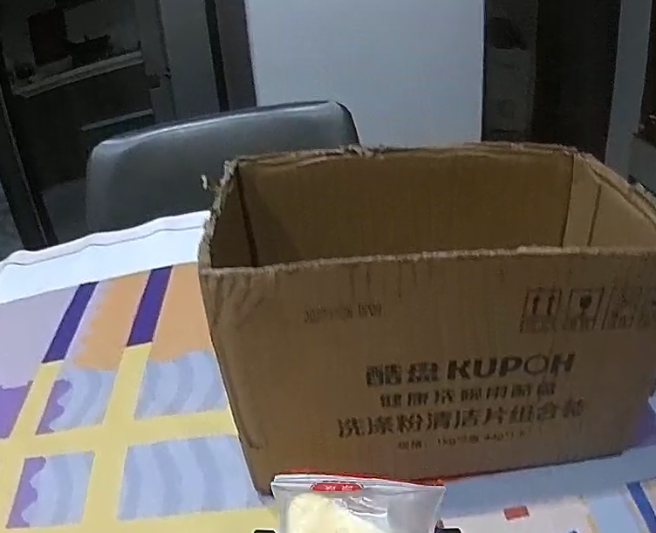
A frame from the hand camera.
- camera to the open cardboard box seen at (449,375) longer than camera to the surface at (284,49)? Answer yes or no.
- No
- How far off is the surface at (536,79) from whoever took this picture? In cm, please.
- Close to 328.2 centimeters.
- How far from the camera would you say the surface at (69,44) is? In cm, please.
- Maybe 315.0 centimeters.
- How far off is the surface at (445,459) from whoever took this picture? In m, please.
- Somewhere near 0.274 meters.
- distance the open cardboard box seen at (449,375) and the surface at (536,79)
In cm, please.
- ~357.5 centimeters
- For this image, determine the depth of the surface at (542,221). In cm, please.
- 35.7 centimeters from the camera.
